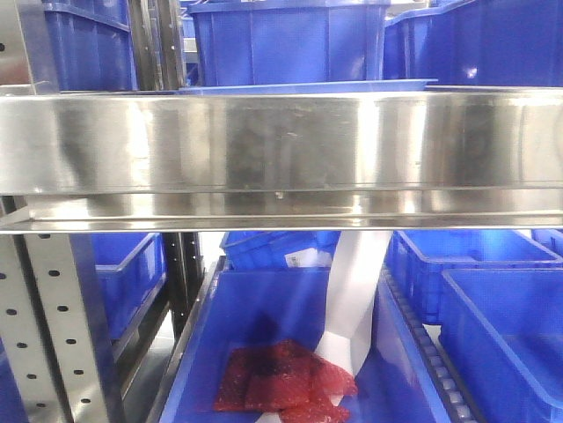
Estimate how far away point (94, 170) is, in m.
0.314
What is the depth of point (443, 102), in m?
0.301
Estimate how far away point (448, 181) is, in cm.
31.5
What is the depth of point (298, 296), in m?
0.935
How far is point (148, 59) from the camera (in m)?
1.058
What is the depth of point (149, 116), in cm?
30.4
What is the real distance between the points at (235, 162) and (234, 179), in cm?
1.2
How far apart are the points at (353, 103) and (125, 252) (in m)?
1.248
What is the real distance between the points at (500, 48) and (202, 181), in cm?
58.1
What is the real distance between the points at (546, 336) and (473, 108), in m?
0.888
